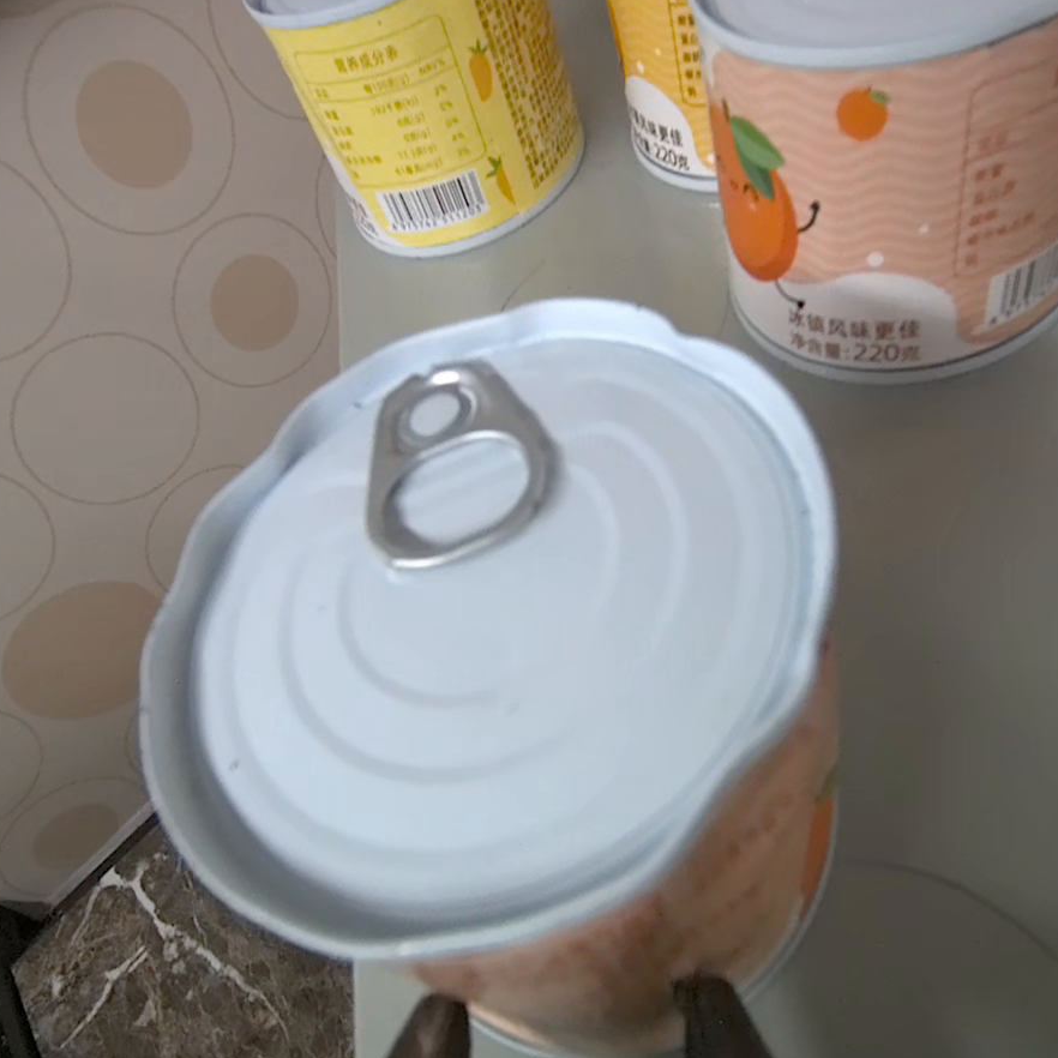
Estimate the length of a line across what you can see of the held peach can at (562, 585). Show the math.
True span: about 7.1 cm
Endpoints: (392, 961), (677, 335)
Span in pixels = sqrt((677 - 392)^2 + (961 - 335)^2) = 688 px
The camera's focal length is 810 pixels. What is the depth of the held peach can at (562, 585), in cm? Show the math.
Distance = focal length * true span / span in pixels = 810 * 7.1 / 688 = 8.4 cm
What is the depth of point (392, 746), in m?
0.078
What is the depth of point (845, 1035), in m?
0.106
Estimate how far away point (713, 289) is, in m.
0.192
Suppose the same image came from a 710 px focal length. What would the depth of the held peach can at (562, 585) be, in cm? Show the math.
Distance = focal length * true span / span in pixels = 710 * 7.1 / 688 = 7.3 cm
